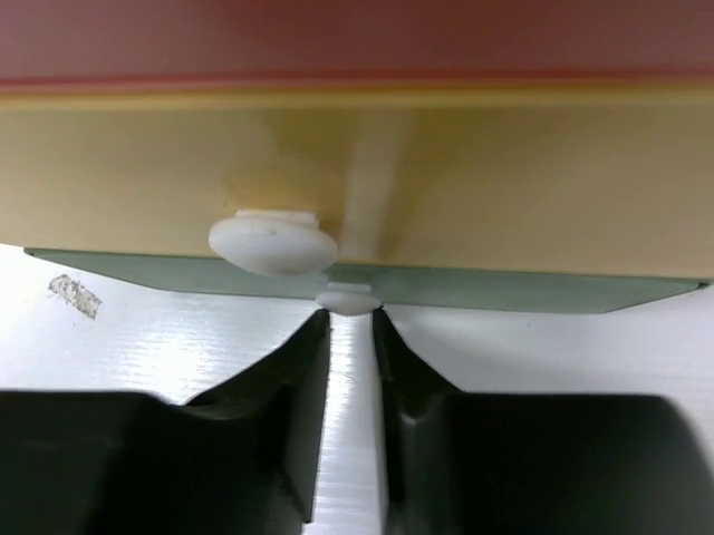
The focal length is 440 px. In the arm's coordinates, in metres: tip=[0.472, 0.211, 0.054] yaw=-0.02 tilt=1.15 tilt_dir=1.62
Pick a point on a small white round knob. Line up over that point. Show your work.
Small white round knob: at (266, 242)
Where the gripper would land: (349, 320)
Error right in the picture: about 0.001 m
Error up in the picture: about 0.003 m
Picture right, in the arm's axes = (cos(yaw), sin(yaw)) = (cos(-0.02), sin(-0.02)) = (1.000, -0.020)
Picture up, in the arm's axes = (-sin(yaw), cos(yaw)) = (0.020, 1.000)
Move = error right * picture right + error up * picture up = 0.001 * (1.000, -0.020) + 0.003 * (0.020, 1.000) = (0.001, 0.003) m
Target = tip + move = (0.472, 0.211) + (0.001, 0.003) = (0.473, 0.214) m
Length of the move = sqrt(0.001^2 + 0.003^2) = 0.003 m
Already lined up (within 0.02 m)? 0.003 < 0.02, so yes
